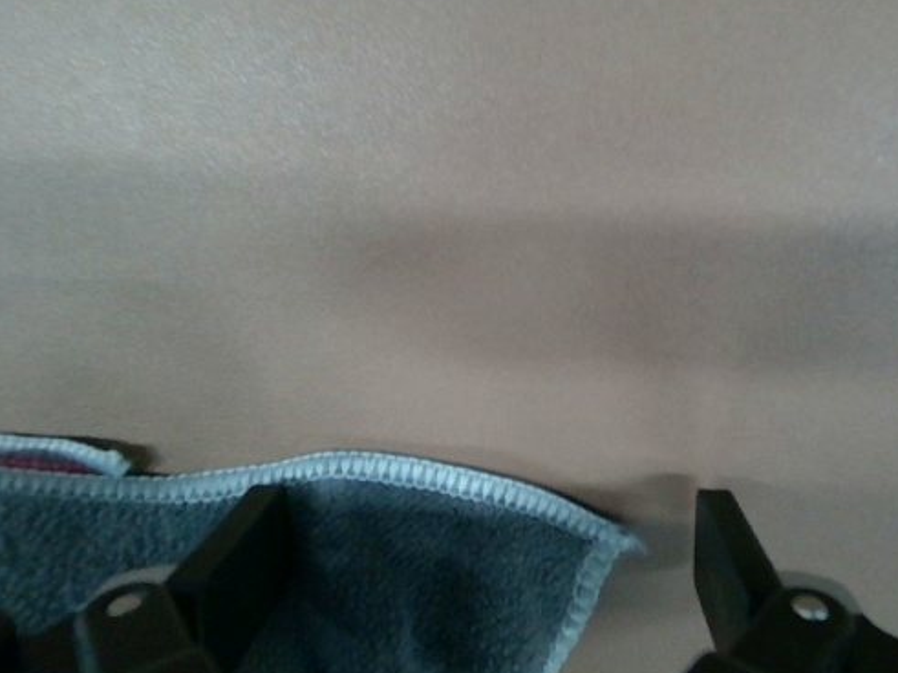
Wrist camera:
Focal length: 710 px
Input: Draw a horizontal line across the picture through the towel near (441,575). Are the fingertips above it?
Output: yes
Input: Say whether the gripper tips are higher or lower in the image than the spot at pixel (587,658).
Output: higher
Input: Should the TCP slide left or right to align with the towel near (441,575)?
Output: left
